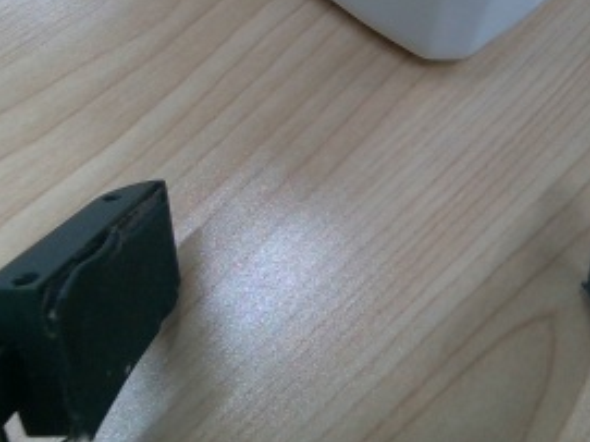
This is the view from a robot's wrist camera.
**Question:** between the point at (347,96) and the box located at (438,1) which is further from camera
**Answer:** point at (347,96)

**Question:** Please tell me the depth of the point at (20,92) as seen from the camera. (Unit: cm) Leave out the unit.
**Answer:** 13.1

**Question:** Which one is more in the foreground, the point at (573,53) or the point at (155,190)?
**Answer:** point at (155,190)

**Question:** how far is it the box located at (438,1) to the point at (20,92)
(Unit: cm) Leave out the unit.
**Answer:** 10.8

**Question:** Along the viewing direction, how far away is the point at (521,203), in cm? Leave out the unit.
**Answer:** 10.6

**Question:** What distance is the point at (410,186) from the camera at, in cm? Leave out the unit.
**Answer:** 11.0

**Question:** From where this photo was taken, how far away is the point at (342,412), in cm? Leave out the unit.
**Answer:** 9.3

